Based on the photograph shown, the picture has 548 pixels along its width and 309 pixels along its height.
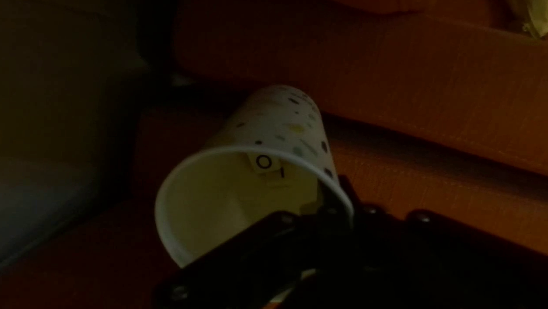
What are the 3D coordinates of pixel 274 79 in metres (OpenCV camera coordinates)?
(0.000, -0.057, 0.242)

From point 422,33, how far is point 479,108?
6.3 cm

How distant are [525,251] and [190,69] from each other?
239mm

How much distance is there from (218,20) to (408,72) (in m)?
0.141

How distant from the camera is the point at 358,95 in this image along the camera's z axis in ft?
0.757

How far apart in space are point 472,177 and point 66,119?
301mm

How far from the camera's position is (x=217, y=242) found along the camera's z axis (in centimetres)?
17.1

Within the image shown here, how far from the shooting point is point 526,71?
205mm

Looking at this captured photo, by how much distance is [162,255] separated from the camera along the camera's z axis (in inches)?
8.62

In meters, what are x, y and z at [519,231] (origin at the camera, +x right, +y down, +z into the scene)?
(0.175, 0.055, 0.227)

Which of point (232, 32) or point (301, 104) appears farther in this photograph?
point (232, 32)

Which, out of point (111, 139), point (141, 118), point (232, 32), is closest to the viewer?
point (232, 32)

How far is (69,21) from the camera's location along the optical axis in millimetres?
217

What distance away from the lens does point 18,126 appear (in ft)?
0.655

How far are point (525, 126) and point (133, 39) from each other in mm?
317

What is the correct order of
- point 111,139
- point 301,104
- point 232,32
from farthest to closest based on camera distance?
point 111,139 > point 232,32 > point 301,104

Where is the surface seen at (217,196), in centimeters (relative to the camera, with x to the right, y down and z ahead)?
(-3.2, 2.4, 18.1)

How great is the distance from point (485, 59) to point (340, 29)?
3.75 inches

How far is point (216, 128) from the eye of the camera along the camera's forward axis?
26.1cm

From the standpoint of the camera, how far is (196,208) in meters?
0.165

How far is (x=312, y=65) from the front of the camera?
231mm

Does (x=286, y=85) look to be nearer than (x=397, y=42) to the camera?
No

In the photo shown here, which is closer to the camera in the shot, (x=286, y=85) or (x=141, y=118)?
(x=286, y=85)
